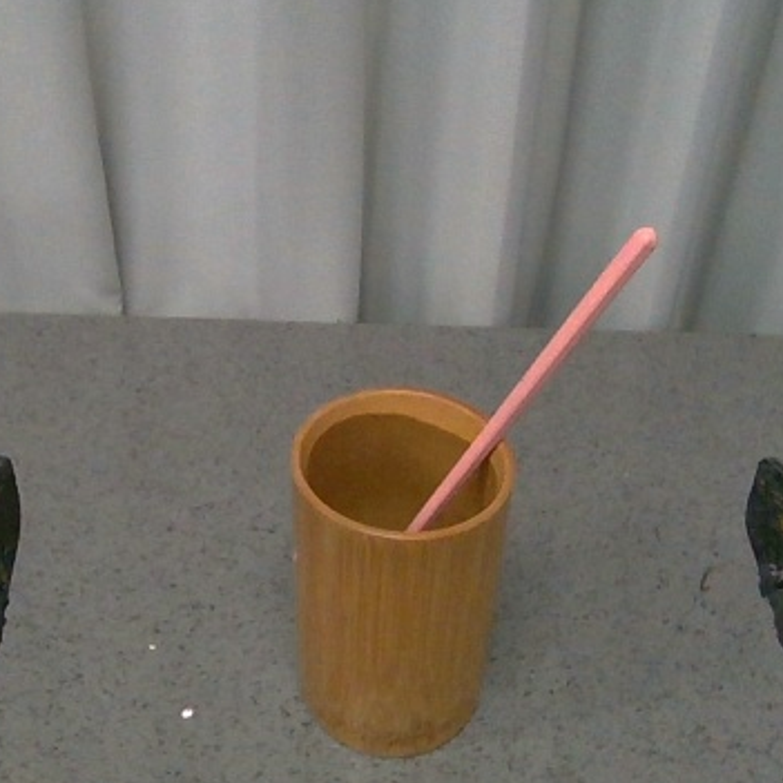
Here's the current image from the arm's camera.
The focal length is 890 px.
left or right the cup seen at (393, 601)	right
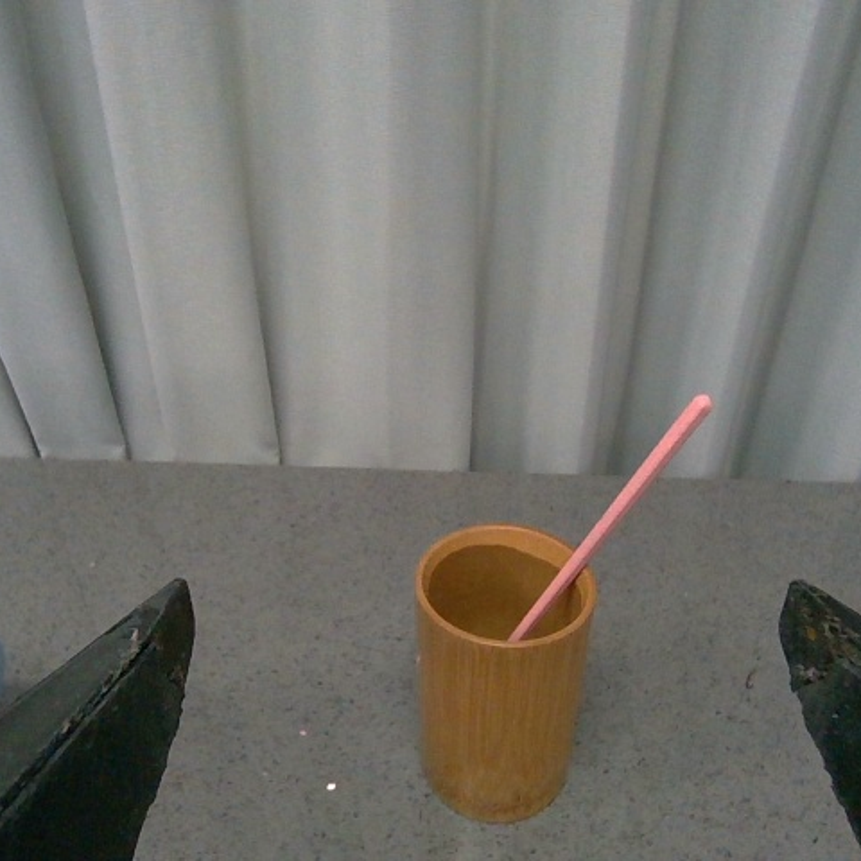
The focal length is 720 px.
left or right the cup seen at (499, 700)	right
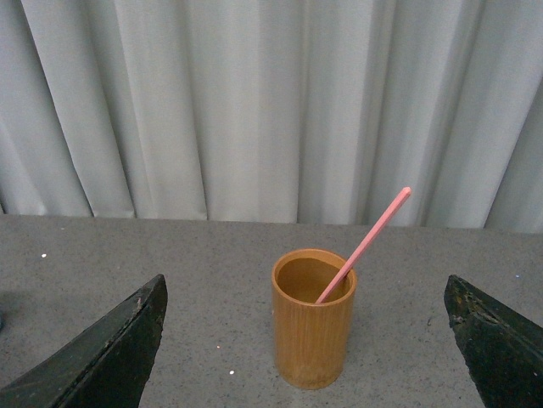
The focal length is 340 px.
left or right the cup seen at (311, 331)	right
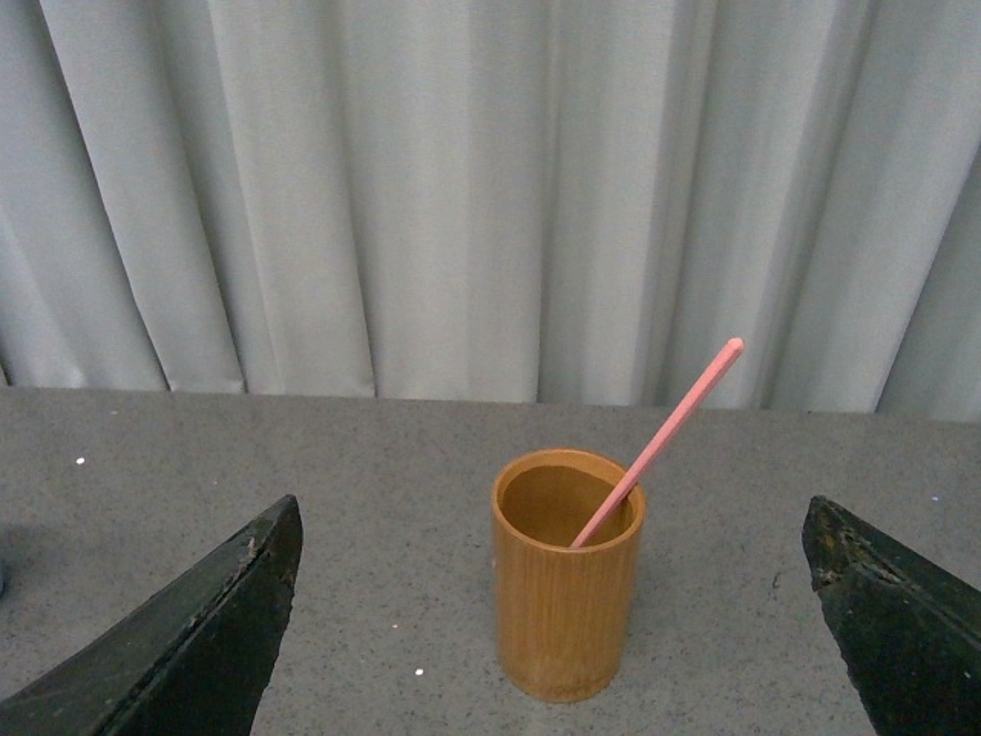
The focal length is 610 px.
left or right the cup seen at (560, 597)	right
